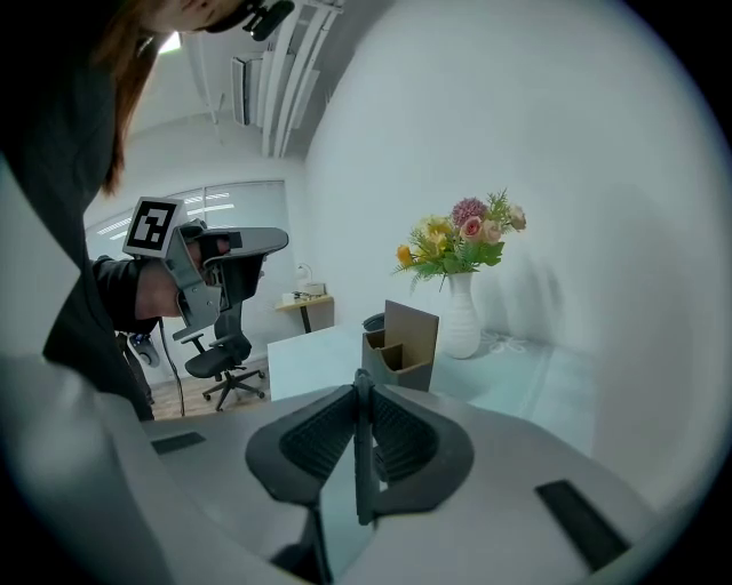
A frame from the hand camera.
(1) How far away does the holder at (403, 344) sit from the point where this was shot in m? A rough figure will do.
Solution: Its depth is about 0.3 m.
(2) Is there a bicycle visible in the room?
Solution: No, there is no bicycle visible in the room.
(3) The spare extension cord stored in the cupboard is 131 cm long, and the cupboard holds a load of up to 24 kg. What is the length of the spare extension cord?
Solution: 131 cm
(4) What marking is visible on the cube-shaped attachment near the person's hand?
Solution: It bears a black-and-white square marker pattern.
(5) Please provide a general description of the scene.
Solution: The photo shows an indoor room with pale walls, seen through a wide-angle lens with gripper jaws in the foreground. A table holds a compartmented organizer and a vase of flowers, while a person on the left holds a gripping device. An office chair stands in the background.
